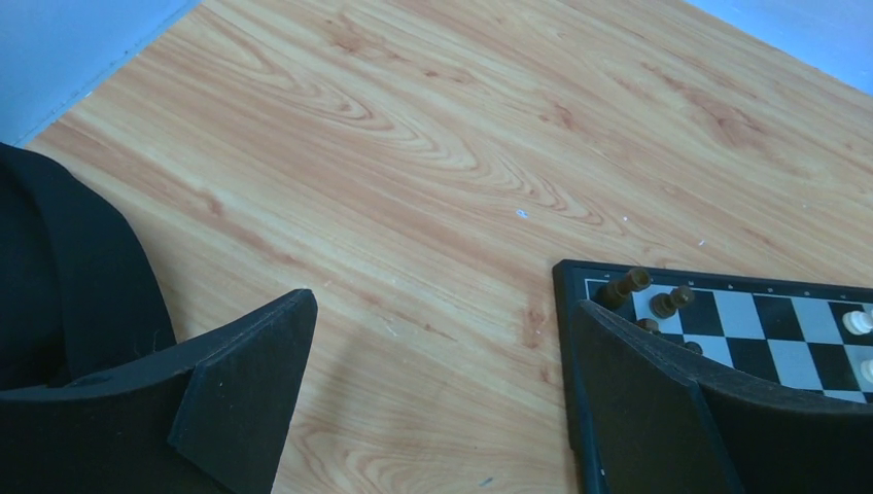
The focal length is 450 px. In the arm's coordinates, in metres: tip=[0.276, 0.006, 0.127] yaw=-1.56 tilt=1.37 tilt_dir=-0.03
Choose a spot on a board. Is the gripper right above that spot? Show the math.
Board: pixel (762, 324)
Spot straight below the gripper: (399, 378)
Gap right in the picture ≈ 0.240 m
Gap up in the picture ≈ 0.046 m
Picture right, in the arm's axes = (cos(yaw), sin(yaw)) = (cos(-1.56), sin(-1.56)) = (0.011, -1.000)
Picture up, in the arm's axes = (-sin(yaw), cos(yaw)) = (1.000, 0.011)
Move = gap right * picture right + gap up * picture up = 0.240 * (0.011, -1.000) + 0.046 * (1.000, 0.011) = (0.049, -0.239) m
Target = tip + move = (0.276, 0.006) + (0.049, -0.239) = (0.325, -0.233) m
Length of the move = sqrt(0.049^2 + (-0.239)^2) = 0.244 m
Lined up (within 0.02 m)? 0.244 >= 0.02, so no
